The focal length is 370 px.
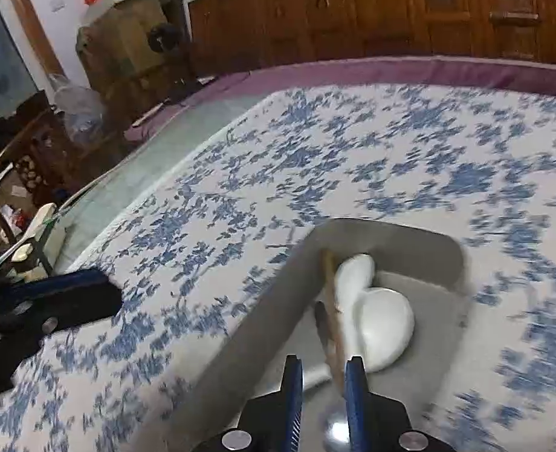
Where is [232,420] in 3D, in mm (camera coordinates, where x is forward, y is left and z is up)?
(232, 35, -133)

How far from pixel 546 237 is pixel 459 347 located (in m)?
0.137

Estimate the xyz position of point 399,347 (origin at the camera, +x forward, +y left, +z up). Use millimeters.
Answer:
(216, -76, -75)

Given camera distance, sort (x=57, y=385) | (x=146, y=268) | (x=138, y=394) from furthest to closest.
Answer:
(x=146, y=268) > (x=57, y=385) > (x=138, y=394)

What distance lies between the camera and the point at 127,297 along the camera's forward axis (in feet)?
1.319

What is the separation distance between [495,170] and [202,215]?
35.8 centimetres

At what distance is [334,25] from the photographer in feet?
4.197

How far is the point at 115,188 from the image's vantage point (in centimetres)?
71.4

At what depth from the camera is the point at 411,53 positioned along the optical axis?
113.5 cm

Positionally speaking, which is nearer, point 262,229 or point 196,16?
point 262,229

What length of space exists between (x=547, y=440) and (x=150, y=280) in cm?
40.8

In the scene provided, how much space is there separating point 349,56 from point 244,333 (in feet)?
4.309

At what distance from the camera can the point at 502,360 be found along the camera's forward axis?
0.199 m

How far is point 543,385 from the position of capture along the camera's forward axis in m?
0.174

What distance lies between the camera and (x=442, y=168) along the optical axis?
1.252 ft

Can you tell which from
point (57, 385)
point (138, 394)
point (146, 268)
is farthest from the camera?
point (146, 268)

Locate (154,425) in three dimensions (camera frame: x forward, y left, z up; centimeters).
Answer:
(25.7, 10.4, -15.4)

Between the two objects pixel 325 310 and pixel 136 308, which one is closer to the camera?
pixel 325 310

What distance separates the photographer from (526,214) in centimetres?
28.8

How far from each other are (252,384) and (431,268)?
15.6cm

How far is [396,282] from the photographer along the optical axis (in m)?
0.278

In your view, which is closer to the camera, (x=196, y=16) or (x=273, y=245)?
(x=273, y=245)

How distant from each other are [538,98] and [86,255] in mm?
738
